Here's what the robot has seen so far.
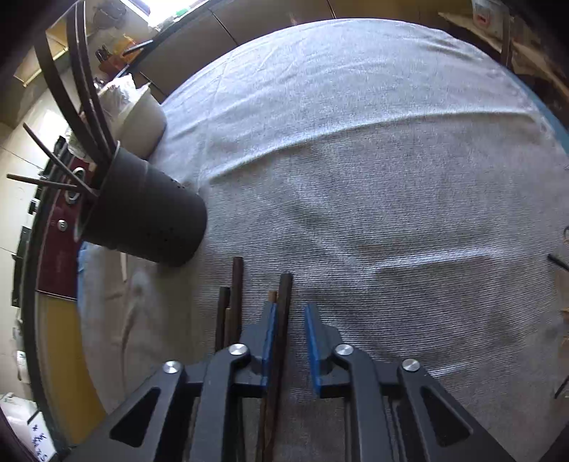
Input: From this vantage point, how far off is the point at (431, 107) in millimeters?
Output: 126mm.
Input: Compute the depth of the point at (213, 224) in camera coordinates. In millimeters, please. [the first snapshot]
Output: 179mm.
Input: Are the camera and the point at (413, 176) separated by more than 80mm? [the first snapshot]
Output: Yes.
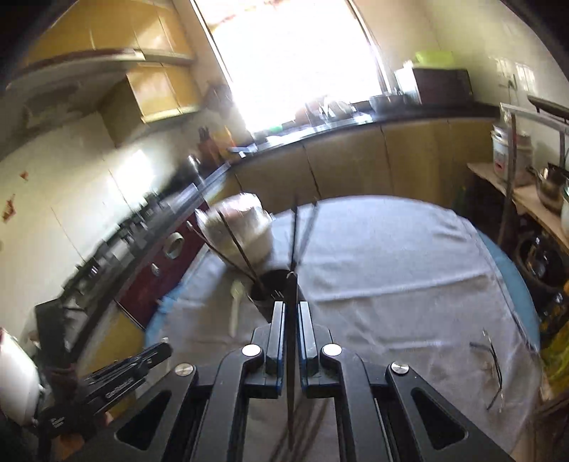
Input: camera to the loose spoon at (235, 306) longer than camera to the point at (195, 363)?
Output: Yes.
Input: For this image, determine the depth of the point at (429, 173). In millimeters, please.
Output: 988mm.
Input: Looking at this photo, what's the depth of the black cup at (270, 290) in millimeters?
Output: 367mm.
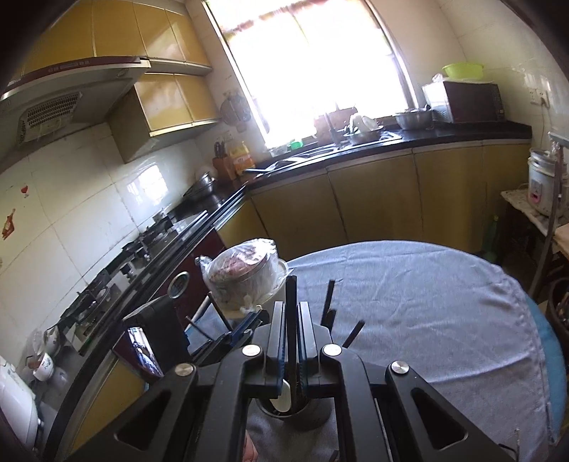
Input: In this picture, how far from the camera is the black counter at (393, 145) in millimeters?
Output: 819mm.
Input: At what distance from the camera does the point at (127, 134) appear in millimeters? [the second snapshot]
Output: 873mm.
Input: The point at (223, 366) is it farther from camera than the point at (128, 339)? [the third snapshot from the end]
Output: No.
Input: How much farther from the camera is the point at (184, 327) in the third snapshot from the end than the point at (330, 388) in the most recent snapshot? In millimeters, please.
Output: 101mm.
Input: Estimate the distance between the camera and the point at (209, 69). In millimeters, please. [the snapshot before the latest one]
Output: 1204mm.
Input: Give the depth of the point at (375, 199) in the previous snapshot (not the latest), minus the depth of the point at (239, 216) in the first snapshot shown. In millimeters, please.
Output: 452mm.
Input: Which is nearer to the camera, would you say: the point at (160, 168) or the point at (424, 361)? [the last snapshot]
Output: The point at (424, 361).
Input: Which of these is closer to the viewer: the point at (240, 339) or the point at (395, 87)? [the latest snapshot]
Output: The point at (240, 339).
